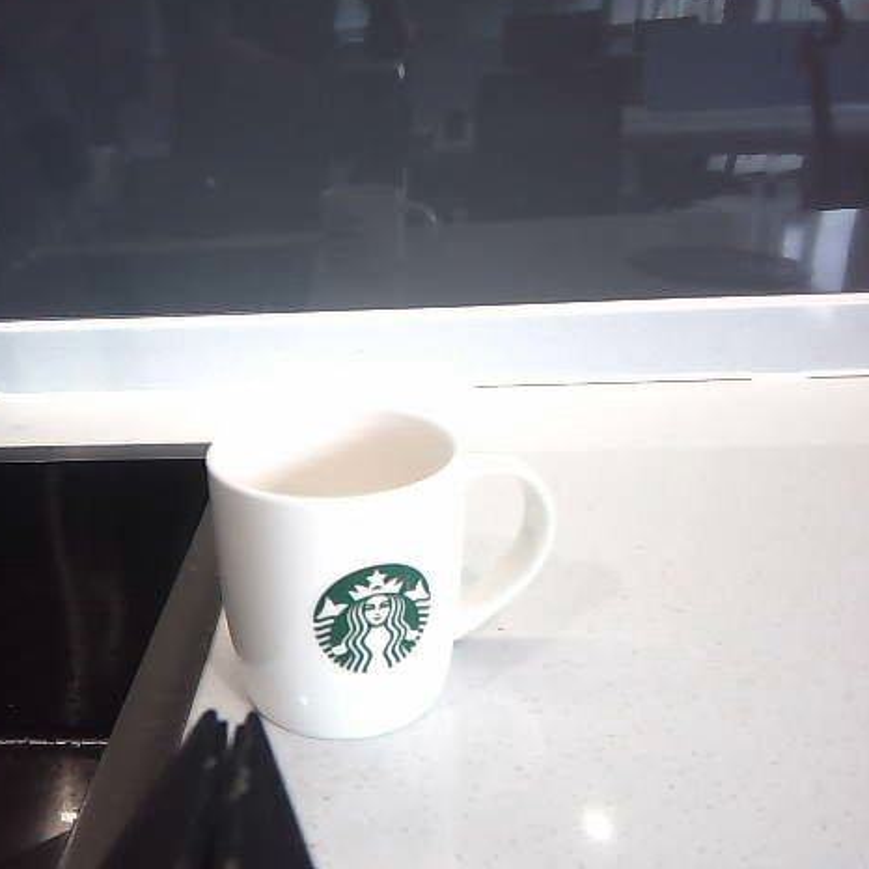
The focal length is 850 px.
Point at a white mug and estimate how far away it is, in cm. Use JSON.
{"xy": [338, 510], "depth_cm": 24.7}
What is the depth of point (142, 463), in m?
0.497
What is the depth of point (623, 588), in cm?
35.6
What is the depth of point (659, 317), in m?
0.599
